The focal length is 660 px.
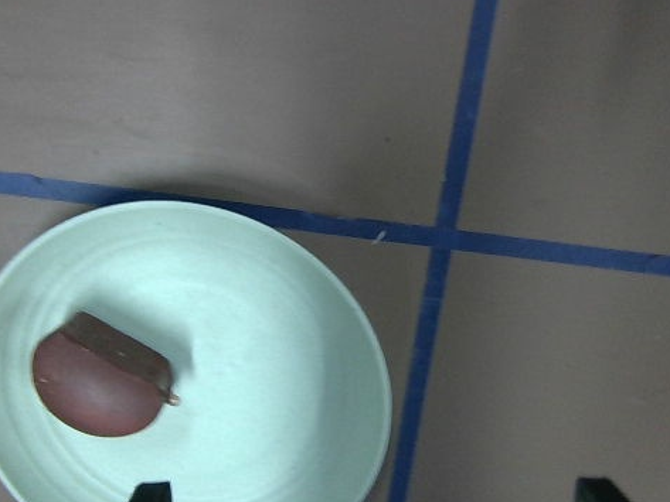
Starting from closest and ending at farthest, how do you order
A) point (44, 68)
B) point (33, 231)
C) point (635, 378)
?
point (44, 68) < point (33, 231) < point (635, 378)

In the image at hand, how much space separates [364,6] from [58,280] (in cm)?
18.8

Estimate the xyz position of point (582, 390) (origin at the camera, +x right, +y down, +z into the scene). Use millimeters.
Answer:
(124, 71, 331)

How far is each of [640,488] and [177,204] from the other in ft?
0.919

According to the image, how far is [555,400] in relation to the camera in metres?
0.333

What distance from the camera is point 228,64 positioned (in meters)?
0.285

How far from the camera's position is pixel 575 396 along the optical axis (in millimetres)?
332

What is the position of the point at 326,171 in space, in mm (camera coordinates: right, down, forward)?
(-4, -36, 299)

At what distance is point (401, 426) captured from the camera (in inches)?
13.27

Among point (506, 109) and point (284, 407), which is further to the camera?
point (284, 407)

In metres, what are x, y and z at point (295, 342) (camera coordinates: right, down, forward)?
(-0.020, 0.045, 0.321)

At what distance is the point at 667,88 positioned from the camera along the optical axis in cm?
28.8

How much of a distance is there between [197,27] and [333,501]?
0.234 metres

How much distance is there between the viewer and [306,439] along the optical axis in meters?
0.335

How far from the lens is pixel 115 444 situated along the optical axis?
1.108 feet

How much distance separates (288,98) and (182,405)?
16.2 cm

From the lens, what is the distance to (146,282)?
31.2 centimetres

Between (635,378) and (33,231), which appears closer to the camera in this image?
(33,231)

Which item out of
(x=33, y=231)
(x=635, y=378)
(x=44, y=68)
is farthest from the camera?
(x=635, y=378)

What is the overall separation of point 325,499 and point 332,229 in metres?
0.138

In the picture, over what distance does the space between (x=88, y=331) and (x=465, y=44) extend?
0.694 feet

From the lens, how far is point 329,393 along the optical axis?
0.327 meters
